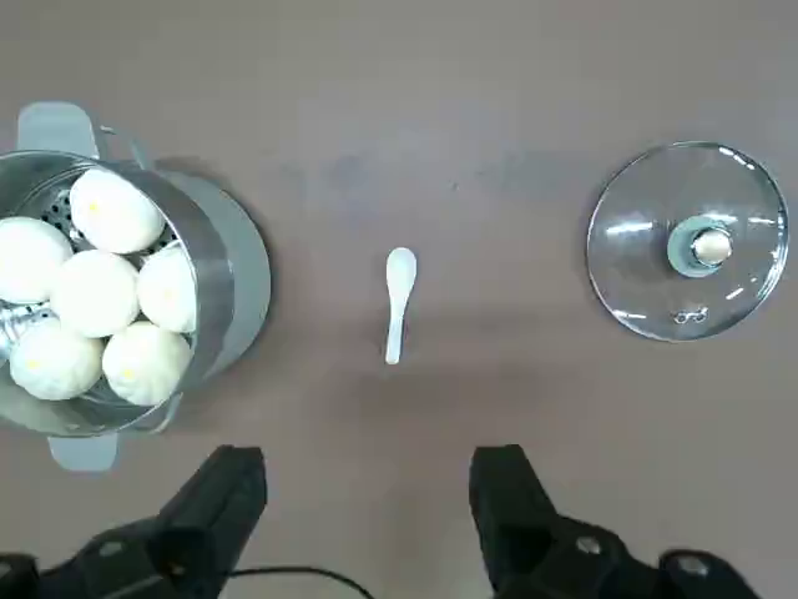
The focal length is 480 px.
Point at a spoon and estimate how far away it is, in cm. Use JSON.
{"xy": [399, 292], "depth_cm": 58.5}
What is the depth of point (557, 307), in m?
0.593
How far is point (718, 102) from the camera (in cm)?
55.1
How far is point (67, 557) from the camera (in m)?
0.662
